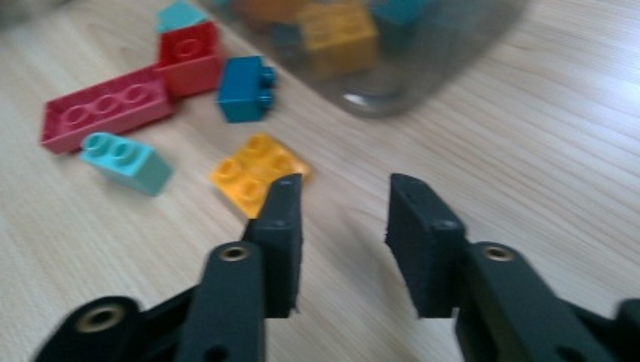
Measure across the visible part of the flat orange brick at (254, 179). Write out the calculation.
Physical size ≈ 3.3 cm
Endpoints: (230, 200), (289, 150)
Size in pixels = √((289 − 230)² + (200 − 150)²) = 77 px
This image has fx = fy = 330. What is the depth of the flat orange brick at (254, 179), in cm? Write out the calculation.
Distance = focal length × physical size / size in pixels = 330 × 3.3 / 77 = 14.1 cm
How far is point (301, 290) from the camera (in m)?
0.120
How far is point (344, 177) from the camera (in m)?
0.141
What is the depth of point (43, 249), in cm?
14.4
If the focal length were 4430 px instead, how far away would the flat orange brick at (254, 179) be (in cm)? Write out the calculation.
Distance = focal length × physical size / size in pixels = 4430 × 3.3 / 77 = 189.9 cm
